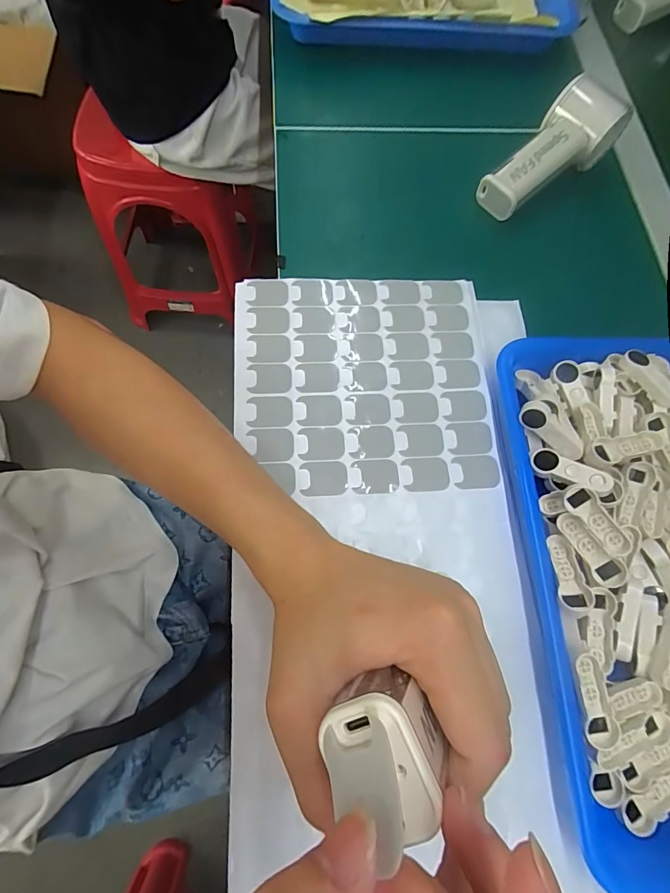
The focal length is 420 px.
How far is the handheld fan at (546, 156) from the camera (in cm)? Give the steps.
Endpoints: (610, 92), (494, 219)
Physical span ≈ 15.8 cm
Span in pixels = √((610 − 494)² + (219 − 92)²) = 172 px
Distance from the camera = focal length × physical span ÷ span in pixels = 420 × 15.8 ÷ 172 = 38.6 cm
